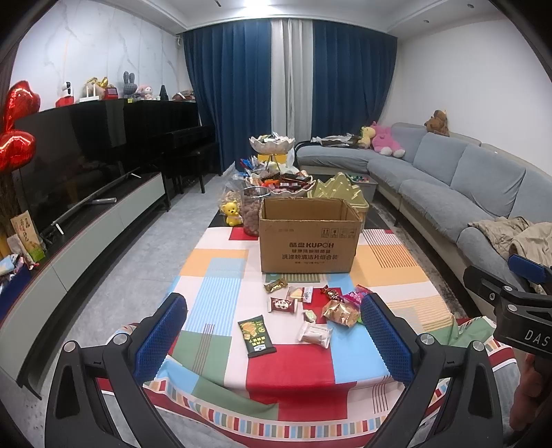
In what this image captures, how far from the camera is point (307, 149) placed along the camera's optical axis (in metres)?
2.144

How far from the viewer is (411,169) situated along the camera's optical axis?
1664 mm

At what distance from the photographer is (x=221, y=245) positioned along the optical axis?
0.644 meters

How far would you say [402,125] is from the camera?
226.6 cm

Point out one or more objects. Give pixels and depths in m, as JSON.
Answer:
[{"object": "open cardboard box", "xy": [308, 238], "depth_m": 0.472}, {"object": "colourful checked tablecloth", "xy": [221, 296], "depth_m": 0.466}, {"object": "gold bag", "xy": [339, 312], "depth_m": 0.381}, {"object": "jar", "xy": [252, 212], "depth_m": 0.651}, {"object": "white packet", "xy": [315, 333], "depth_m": 0.351}, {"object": "green packet", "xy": [257, 336], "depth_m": 0.366}]

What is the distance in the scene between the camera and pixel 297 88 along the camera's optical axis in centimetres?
233.4

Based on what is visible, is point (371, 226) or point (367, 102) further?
point (367, 102)

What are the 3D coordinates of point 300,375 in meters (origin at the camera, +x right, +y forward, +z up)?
(0.046, 0.303, -0.242)

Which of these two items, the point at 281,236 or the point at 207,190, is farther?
the point at 207,190

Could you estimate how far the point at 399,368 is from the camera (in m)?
0.062

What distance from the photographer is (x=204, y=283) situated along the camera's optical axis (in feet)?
1.654

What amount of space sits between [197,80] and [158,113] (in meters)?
1.108

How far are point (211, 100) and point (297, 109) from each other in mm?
1175

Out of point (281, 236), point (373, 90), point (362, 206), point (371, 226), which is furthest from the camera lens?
point (373, 90)

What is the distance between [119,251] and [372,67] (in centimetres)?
360.8

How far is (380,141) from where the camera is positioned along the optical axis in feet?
7.241

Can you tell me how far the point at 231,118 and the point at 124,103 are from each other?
1.522m

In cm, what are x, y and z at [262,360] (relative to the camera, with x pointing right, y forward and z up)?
(-2.0, 33.2, -22.6)
